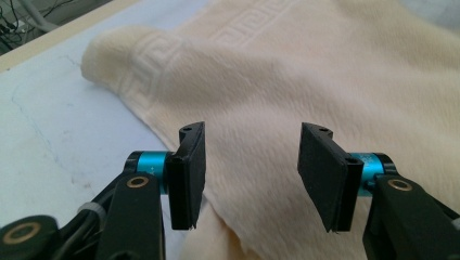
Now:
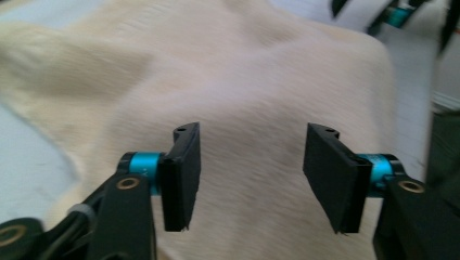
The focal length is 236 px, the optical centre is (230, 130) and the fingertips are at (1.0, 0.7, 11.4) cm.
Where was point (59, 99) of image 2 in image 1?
[176, 106]
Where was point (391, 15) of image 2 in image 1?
out of view
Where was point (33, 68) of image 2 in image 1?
[155, 73]
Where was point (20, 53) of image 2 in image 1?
[144, 57]
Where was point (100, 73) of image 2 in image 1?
[219, 79]
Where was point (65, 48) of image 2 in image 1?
[187, 53]
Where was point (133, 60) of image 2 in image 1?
[255, 66]
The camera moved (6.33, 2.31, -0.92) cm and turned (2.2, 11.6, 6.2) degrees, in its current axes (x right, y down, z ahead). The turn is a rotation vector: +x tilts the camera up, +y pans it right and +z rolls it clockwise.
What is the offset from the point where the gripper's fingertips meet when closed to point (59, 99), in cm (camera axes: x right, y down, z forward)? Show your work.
Match in image 1: (176, 106)
Lens distortion: small
Corrected for the turn = (176, 106) rotated by (-2.2, -11.6, -6.2) degrees = (121, 123)
Parallax in x = 121 − 59 = 62 px
Pixels from centre = 121 − 230 = -109 px
Depth = (focal length × move right − pixels from centre × move ahead) / parallax = (236 × 6.33 − (-109) × (-0.92)) / 62 = (1493.88 − 100.28) / 62 = 1393.6 / 62 = 22.5 cm
Right of the camera ≈ -16.5 cm
Down from the camera ≈ -3.0 cm
From the fingertips = (right, down, depth) − fingertips = (-16.5, -3.0, 22.5) − (1.0, 0.7, 11.4) = (-17.5, -3.7, 11.1) cm
Between the fingers? no
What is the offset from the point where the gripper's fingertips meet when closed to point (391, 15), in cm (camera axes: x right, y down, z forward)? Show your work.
Match in image 1: out of view, so can't triangulate
Estimated depth ≈ 22.5 cm
Right of the camera ≈ 15.5 cm
Down from the camera ≈ -11.0 cm
From the fingertips = (right, down, depth) − fingertips = (15.5, -11.0, 22.5) − (1.0, 0.7, 11.4) = (14.5, -11.7, 11.1) cm
Between the fingers? no
